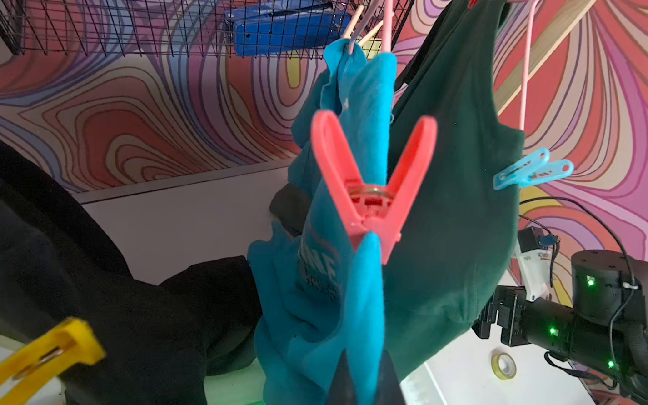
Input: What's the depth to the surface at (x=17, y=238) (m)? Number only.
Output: 0.123
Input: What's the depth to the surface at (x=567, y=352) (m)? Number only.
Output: 0.333
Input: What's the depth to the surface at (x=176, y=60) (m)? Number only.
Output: 0.501
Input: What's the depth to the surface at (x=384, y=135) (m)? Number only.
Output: 0.114
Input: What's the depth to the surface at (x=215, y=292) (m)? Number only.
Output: 0.491
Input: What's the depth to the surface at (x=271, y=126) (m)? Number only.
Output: 0.677
